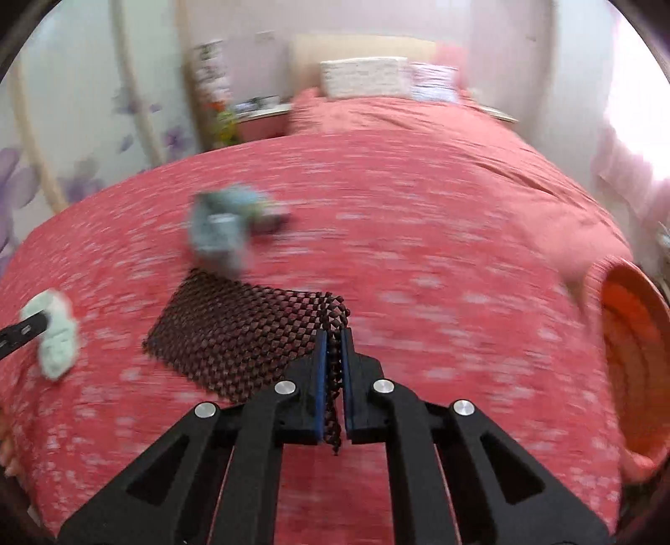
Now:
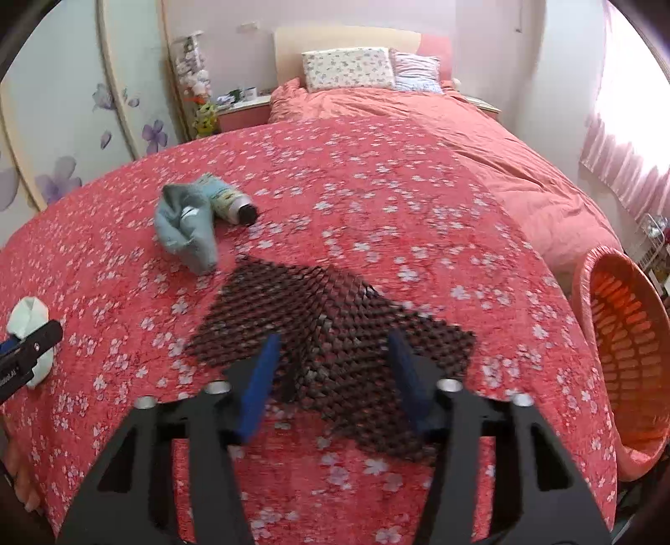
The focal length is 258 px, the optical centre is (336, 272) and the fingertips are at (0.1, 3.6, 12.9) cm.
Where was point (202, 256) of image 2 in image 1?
[237, 260]
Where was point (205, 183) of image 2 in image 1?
[240, 192]
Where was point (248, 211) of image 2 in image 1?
[279, 220]
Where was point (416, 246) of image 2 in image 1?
[436, 254]
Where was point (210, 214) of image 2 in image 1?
[243, 221]
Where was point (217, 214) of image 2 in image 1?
[251, 221]
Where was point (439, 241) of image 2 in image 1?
[456, 251]
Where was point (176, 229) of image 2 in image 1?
[212, 234]
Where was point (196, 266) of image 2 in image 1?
[231, 269]
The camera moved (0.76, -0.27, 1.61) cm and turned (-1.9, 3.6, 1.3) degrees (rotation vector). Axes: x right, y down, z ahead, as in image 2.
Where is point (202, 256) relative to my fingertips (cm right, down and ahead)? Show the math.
Same point in image 1: (237, 260)
Lens distortion: too large to triangulate
Depth by eye: about 14.3 cm
Right of the camera: about -8.2 cm
Down from the camera: about -1.0 cm
From the fingertips = (right, down, depth) - fingertips = (-8.2, -1.0, 14.3) - (0.1, 3.6, 12.9) = (-8.3, -4.6, 1.4) cm
Would closing now pinch that exact spot? no
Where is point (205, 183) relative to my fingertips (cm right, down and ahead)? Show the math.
Same point in image 1: (240, 192)
Lens distortion: too large to triangulate
Depth by eye: about 19.1 cm
Right of the camera: about -11.2 cm
Down from the camera: about -7.6 cm
From the fingertips = (right, down, depth) - fingertips = (-11.2, -7.6, 19.1) - (0.1, 3.6, 12.9) = (-11.3, -11.2, 6.2) cm
Would closing now pinch that exact spot? no
